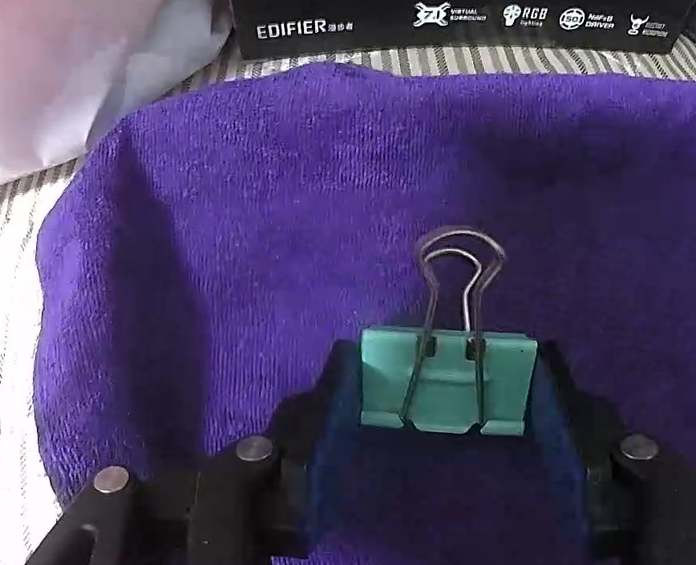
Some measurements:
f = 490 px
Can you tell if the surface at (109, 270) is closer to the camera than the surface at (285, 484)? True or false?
false

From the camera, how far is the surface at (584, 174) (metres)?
About 0.146 meters.

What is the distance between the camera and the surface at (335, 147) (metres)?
Its depth is about 0.140 meters.

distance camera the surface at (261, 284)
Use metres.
0.142 meters or so.

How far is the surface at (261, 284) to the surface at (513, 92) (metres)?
That's roughly 0.093 meters.

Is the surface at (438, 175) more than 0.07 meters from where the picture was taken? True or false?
true

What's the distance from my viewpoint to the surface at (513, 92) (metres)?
I'd estimate 0.131 meters.

